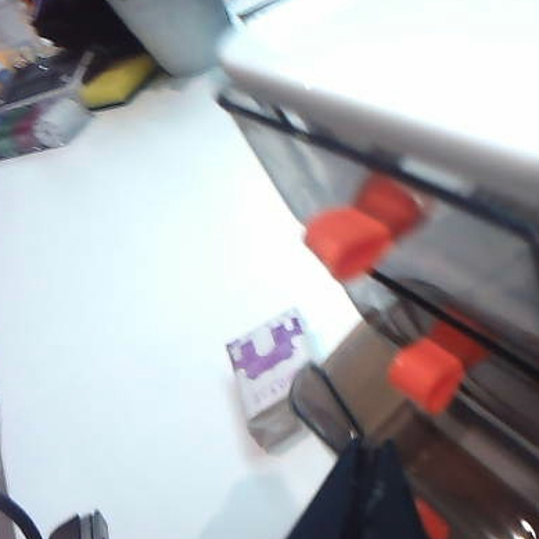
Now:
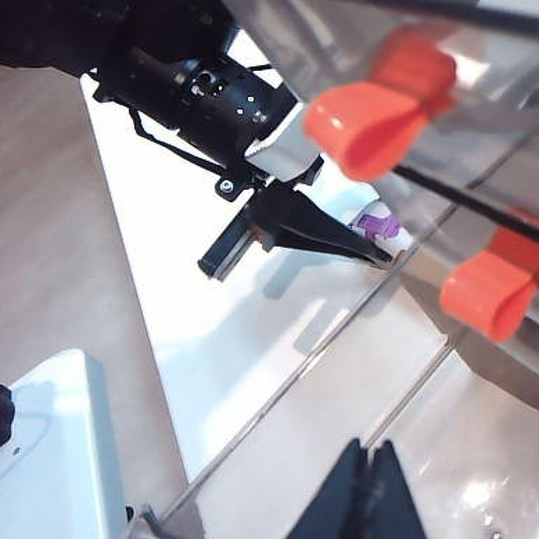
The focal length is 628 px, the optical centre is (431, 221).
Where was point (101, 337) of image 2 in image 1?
out of view
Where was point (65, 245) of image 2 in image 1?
out of view
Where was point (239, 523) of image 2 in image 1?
out of view
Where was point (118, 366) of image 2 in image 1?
out of view
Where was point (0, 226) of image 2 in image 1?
out of view
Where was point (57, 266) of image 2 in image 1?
out of view
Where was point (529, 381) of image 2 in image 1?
hidden
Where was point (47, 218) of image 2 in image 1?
out of view
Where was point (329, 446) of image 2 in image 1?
out of view
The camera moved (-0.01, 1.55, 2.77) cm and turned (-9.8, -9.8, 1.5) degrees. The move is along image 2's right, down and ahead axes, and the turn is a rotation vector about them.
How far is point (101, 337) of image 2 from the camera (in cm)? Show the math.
Same point in image 1: out of view, so can't triangulate
Depth by eye ≈ 188.7 cm
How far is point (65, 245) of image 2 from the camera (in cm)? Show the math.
Same point in image 1: out of view, so can't triangulate
Depth by eye ≈ 237.5 cm
